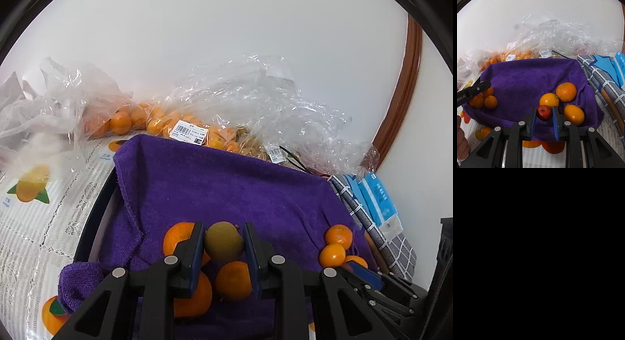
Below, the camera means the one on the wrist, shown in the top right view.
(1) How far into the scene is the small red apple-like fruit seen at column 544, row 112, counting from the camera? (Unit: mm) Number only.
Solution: 103
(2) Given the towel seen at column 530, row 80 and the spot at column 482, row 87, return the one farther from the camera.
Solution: towel seen at column 530, row 80
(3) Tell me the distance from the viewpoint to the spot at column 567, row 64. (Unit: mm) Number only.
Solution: 217
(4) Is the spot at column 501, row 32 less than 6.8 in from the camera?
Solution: No.
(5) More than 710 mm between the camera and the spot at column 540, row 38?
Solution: No.
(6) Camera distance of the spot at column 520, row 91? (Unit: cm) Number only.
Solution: 19.2
